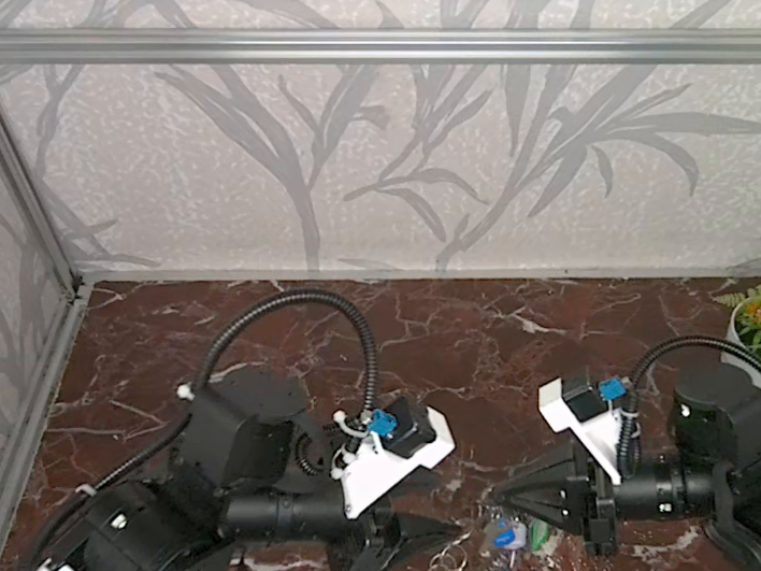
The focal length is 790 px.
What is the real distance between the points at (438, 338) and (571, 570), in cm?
39.6
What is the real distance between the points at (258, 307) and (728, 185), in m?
0.907
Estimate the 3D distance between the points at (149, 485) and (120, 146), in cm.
72.7
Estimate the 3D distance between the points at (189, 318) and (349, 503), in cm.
70.4
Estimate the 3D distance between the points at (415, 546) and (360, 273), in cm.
72.1
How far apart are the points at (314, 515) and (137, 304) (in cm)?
76.8
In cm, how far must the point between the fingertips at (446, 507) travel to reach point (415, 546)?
4.6
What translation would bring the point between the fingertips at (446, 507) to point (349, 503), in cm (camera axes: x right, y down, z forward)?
-7.3, -1.6, -6.9
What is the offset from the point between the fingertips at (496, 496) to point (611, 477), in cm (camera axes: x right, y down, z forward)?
8.5, -2.5, -5.7
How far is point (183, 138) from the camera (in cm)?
109.0
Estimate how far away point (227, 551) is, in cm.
50.4
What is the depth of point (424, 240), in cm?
123.7
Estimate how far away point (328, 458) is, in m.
0.616
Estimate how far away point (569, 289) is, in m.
1.234
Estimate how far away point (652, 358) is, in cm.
63.4
